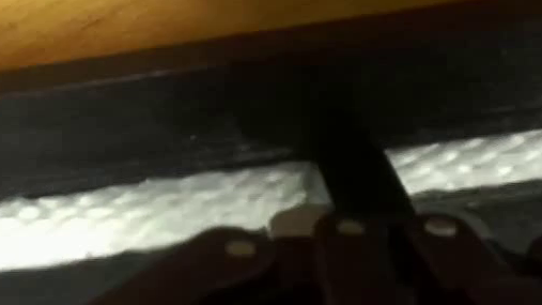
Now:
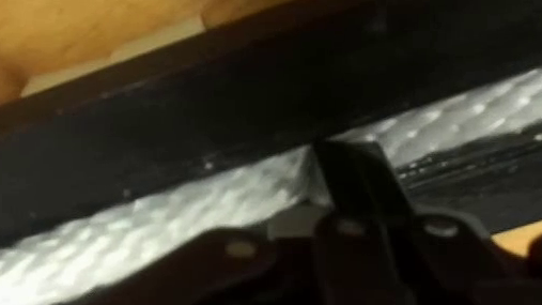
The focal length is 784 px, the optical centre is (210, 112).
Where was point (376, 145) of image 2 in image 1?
moved
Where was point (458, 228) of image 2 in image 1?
on the gripper
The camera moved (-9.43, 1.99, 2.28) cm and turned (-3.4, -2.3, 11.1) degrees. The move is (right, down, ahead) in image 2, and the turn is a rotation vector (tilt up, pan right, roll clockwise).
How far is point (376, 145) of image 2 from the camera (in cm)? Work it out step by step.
In image 1: it moved, so can't triangulate
Estimated depth ≈ 16.4 cm
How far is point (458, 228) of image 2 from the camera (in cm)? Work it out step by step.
In image 1: it moves with the camera, so can't triangulate
Estimated depth ≈ 12.7 cm
